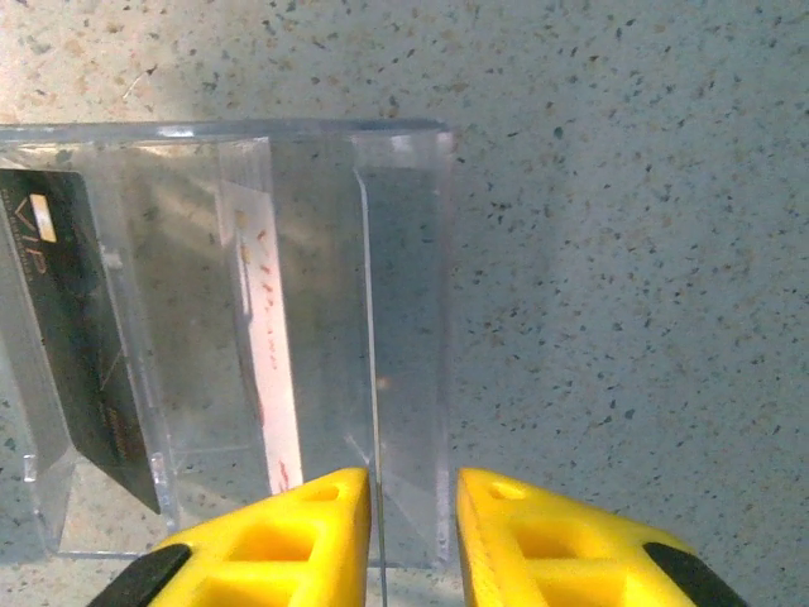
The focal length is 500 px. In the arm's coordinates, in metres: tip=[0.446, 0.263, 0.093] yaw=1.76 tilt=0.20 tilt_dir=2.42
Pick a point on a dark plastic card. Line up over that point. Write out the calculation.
Dark plastic card: at (46, 205)
Spot straight below the gripper: (375, 339)
Gap right in the image ≈ -0.076 m
Gap up in the image ≈ 0.050 m
Image right, in the arm's axes = (cos(yaw), sin(yaw)) = (cos(1.76), sin(1.76)) = (-0.188, 0.982)
Image up, in the arm's axes = (-sin(yaw), cos(yaw)) = (-0.982, -0.188)
Move = gap right × image right + gap up × image up = -0.076 × (-0.188, 0.982) + 0.050 × (-0.982, -0.188) = (-0.035, -0.084) m
Goal = tip + move = (0.446, 0.263) + (-0.035, -0.084) = (0.411, 0.179) m
Length of the move = √((-0.035)² + (-0.084)²) = 0.091 m
Lined up before moving (within 0.02 m)? 0.091 ≥ 0.02, so no
